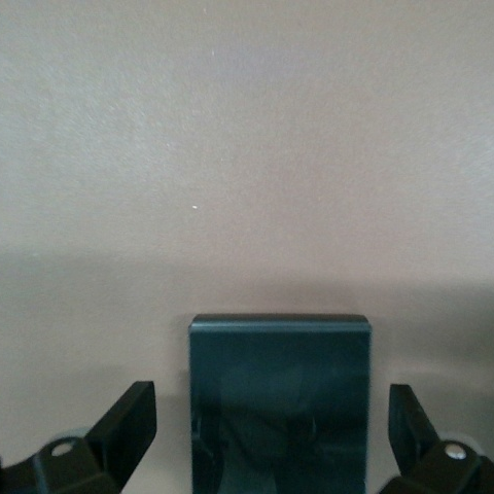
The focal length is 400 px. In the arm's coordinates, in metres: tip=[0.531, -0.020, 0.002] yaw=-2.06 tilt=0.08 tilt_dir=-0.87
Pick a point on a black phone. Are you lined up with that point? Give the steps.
Black phone: pixel (279, 397)
Going straight down, the gripper lands at: (275, 393)
Error right in the picture ≈ 0.001 m
Error up in the picture ≈ 0.000 m
Picture right, in the arm's axes = (cos(yaw), sin(yaw)) = (cos(-2.06), sin(-2.06)) = (-0.470, -0.883)
Picture up, in the arm's axes = (-sin(yaw), cos(yaw)) = (0.883, -0.470)
Move = error right · picture right + error up · picture up = 0.001 · (-0.470, -0.883) + 0.000 · (0.883, -0.470) = (0.000, -0.001) m
Target = tip + move = (0.531, -0.020) + (0.000, -0.001) = (0.531, -0.021) m
Distance to move = √(0.000² + (-0.001)²) = 0.001 m
Lined up (within 0.02 m)? 0.001 < 0.02, so yes
